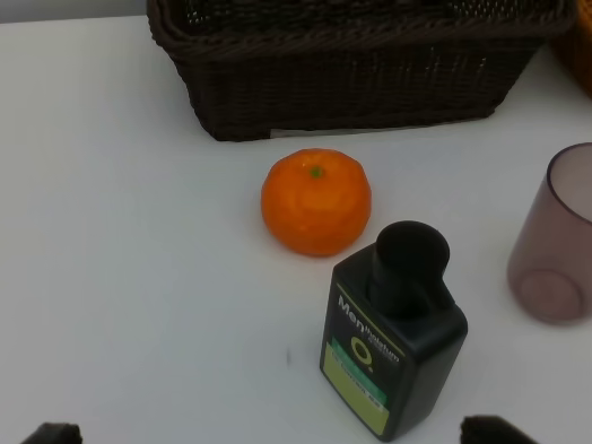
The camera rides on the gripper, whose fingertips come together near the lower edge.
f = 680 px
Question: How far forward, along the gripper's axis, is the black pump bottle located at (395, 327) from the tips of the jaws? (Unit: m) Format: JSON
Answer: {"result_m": 0.179}

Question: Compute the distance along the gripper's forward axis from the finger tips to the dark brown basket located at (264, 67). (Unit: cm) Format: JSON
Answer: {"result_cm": 38.8}

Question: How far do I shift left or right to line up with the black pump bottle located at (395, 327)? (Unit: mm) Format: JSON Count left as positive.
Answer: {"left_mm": -65}

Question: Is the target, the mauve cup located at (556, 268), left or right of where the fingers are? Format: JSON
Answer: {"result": "right"}

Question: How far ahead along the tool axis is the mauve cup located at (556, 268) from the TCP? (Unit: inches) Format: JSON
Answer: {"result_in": 10.2}

